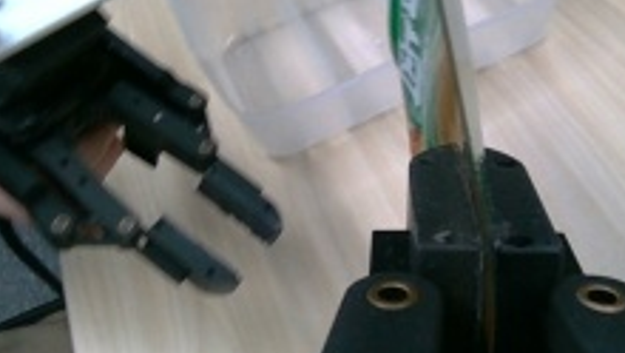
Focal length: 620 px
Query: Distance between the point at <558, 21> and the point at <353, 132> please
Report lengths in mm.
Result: 170
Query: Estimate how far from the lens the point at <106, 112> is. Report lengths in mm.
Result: 270
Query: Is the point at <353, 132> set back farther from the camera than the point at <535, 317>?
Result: yes
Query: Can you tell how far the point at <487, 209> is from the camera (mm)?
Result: 80
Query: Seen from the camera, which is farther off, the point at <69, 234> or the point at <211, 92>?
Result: point at <211, 92>
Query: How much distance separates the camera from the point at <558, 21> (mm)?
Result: 417
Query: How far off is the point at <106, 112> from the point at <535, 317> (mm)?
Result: 230
